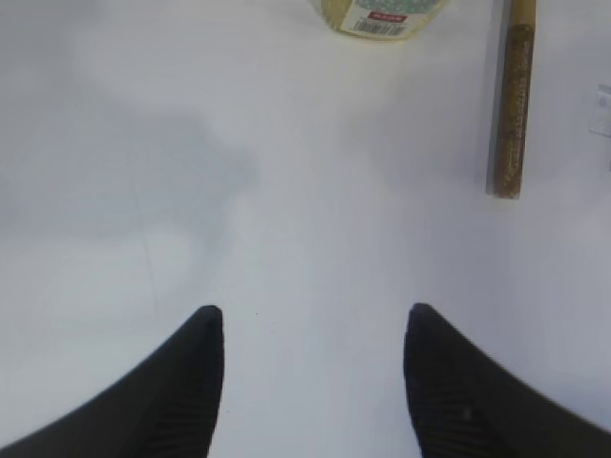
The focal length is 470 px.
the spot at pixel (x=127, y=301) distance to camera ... 256 mm
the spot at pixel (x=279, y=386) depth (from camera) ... 268 mm
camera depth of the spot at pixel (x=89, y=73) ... 249 mm
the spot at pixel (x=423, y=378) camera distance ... 103 mm
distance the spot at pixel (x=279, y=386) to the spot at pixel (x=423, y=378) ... 182 mm
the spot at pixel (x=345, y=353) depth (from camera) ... 272 mm
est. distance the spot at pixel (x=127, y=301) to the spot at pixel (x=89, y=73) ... 123 mm
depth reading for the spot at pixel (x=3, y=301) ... 249 mm
